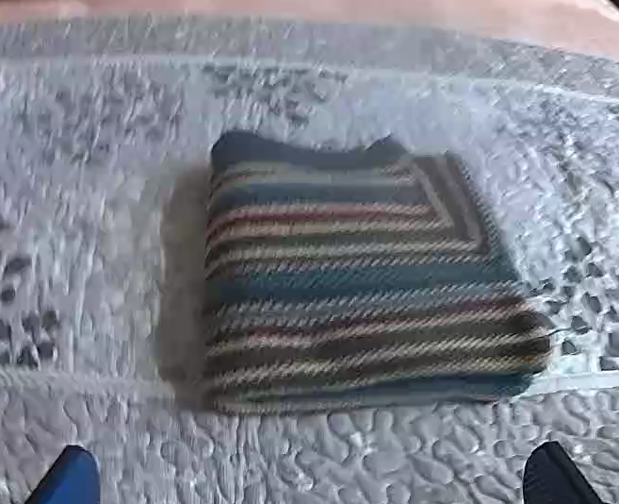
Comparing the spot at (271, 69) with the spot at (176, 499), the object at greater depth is the spot at (271, 69).
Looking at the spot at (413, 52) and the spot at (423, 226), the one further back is the spot at (413, 52).
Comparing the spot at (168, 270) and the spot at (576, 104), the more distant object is the spot at (576, 104).
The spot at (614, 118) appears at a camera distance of 74.3 cm.
